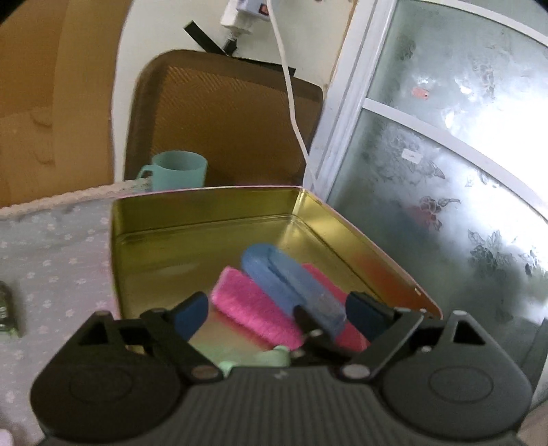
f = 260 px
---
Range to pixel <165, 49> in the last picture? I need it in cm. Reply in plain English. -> The camera is 25.0 cm from pixel <165, 49> in the last picture.
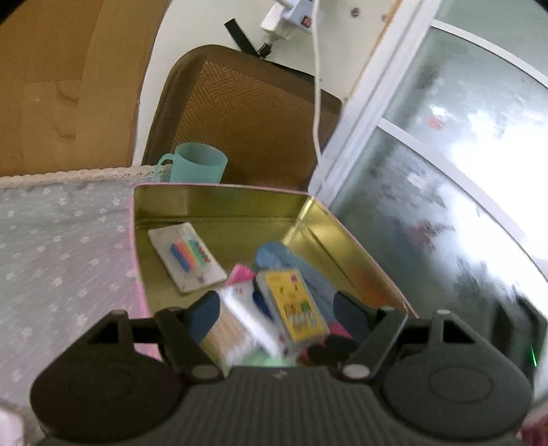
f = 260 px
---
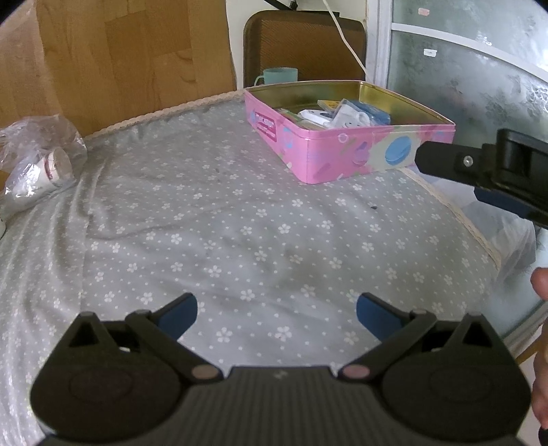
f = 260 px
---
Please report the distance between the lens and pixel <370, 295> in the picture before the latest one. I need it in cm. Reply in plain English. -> Somewhere near 34.1 cm.
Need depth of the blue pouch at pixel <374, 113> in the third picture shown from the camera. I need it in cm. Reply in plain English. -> Close to 41.2 cm.
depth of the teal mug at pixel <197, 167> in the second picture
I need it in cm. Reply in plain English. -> Looks like 33.3 cm.
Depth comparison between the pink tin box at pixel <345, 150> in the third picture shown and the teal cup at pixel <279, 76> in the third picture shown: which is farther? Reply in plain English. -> That's the teal cup.
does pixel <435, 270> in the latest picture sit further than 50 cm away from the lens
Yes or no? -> No.
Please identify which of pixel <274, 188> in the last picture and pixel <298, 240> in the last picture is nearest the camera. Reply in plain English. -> Should be pixel <298, 240> in the last picture.
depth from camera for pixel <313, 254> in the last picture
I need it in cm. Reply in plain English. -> It's roughly 23.5 cm from the lens.
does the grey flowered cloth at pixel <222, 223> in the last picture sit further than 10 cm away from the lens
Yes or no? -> Yes.
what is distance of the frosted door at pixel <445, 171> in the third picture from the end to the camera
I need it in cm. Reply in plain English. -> 34.8 cm from the camera.
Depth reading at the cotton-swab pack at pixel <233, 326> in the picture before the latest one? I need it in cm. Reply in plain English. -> The camera is 22.7 cm from the cotton-swab pack at pixel <233, 326> in the picture before the latest one.
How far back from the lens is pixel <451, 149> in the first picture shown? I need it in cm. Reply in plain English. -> It's roughly 32.8 cm from the lens.
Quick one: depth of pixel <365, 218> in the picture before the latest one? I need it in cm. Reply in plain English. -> The camera is 50.7 cm from pixel <365, 218> in the picture before the latest one.
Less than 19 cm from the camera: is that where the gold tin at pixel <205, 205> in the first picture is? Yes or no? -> No.
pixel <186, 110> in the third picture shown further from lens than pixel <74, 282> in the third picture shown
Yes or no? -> Yes.
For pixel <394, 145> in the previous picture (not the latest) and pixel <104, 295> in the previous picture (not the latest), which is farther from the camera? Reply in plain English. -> It's pixel <394, 145> in the previous picture (not the latest).
